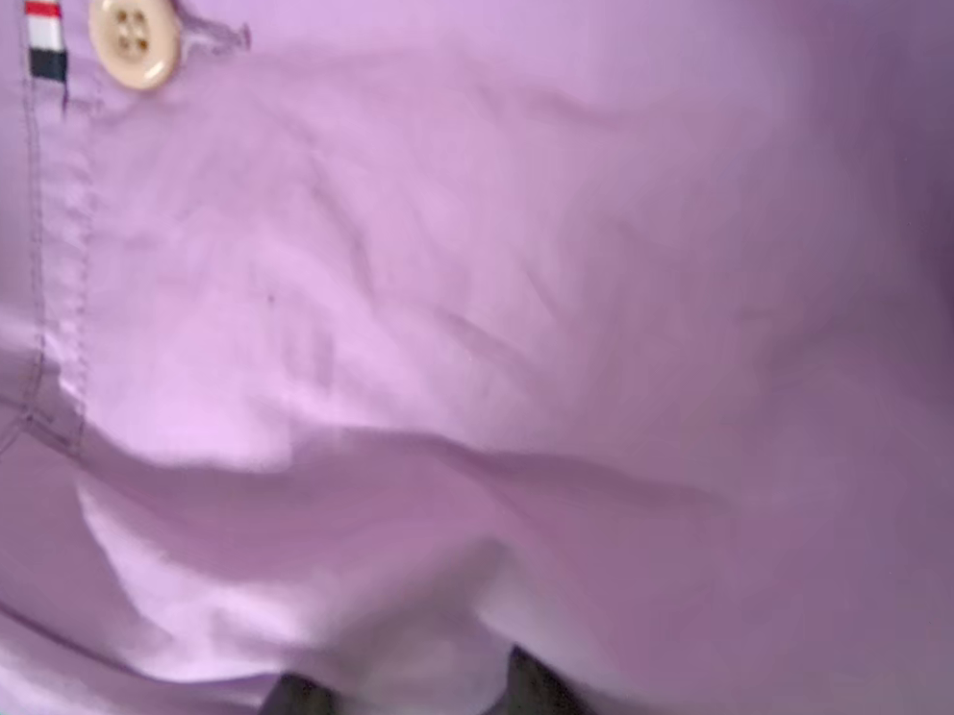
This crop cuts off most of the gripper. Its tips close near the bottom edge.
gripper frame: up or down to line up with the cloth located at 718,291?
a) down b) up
b) up
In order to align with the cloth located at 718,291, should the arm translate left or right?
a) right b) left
a) right
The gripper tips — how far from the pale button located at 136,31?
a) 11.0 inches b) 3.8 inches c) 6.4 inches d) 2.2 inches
b) 3.8 inches
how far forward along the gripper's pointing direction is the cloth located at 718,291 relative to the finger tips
0.3 inches
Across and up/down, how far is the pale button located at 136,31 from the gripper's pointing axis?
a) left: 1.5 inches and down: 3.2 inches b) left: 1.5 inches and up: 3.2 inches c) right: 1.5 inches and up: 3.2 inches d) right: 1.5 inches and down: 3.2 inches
b) left: 1.5 inches and up: 3.2 inches
